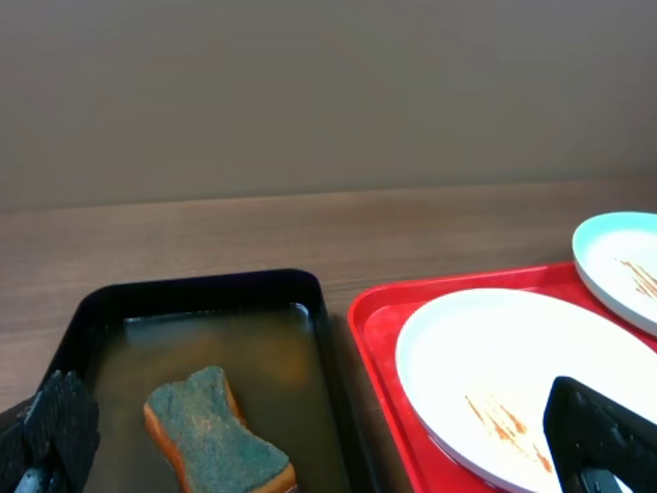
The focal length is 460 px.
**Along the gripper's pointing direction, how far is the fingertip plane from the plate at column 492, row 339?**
Something like 21.3 centimetres.

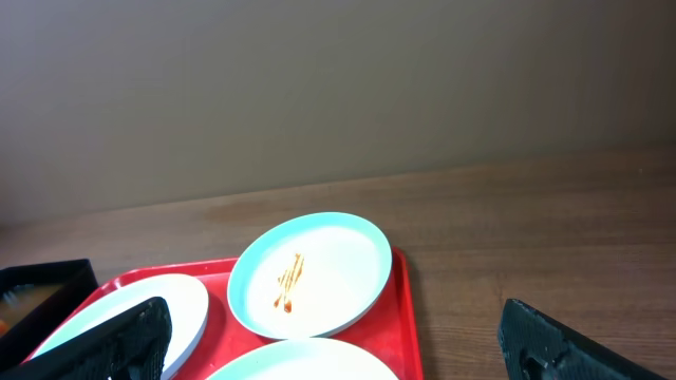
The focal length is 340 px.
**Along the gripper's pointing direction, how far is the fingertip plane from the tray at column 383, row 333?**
Something like 15.8 centimetres.

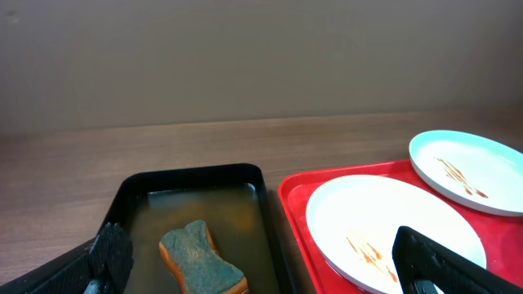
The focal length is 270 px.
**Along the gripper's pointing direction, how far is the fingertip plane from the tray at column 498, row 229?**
Something like 17.4 centimetres.

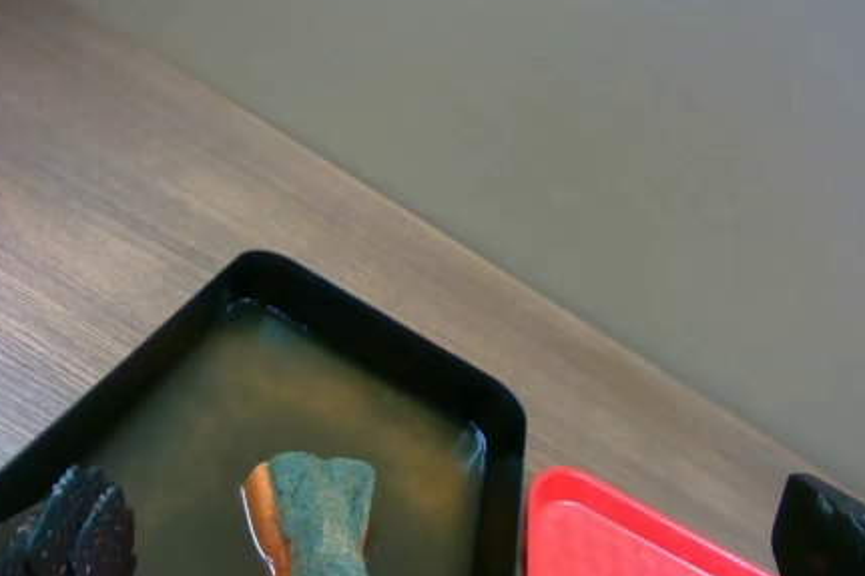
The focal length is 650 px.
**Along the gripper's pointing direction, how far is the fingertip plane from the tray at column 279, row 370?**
Something like 22.5 centimetres.

